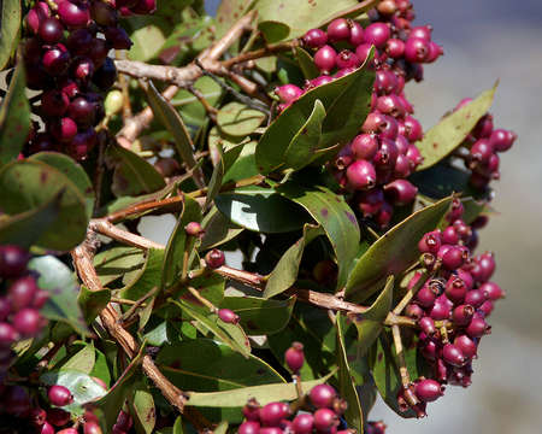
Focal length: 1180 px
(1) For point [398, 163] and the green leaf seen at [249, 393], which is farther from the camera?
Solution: point [398, 163]
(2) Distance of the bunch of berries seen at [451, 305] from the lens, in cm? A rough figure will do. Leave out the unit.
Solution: 44
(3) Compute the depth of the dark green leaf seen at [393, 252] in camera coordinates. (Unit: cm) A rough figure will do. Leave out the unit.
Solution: 45
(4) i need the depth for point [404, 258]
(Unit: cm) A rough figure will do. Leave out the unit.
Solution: 45
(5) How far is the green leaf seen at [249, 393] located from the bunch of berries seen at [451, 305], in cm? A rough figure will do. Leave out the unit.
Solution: 10
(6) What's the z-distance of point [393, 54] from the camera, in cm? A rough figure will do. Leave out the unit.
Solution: 51
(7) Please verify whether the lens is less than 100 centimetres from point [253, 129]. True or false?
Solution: True.
